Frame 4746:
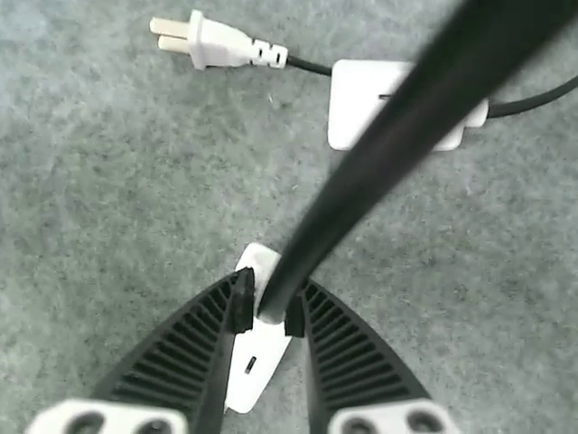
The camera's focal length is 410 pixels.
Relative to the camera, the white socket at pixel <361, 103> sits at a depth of 0.144m.
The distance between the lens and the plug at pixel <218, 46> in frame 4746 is 0.155m.
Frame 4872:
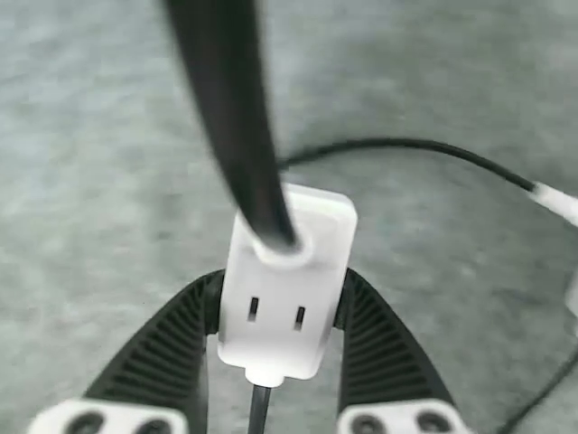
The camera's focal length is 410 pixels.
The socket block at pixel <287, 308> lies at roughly 0.115m from the camera.
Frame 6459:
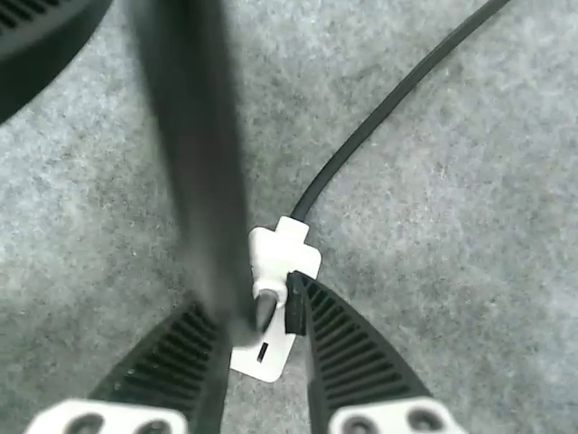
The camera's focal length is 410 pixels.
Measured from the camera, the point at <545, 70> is 0.160m away.
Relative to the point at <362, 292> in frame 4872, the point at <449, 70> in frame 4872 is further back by 0.047m.
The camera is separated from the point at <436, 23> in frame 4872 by 0.160m.
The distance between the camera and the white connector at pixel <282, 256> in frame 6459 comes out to 0.140m.
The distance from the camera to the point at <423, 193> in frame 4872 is 0.173m.
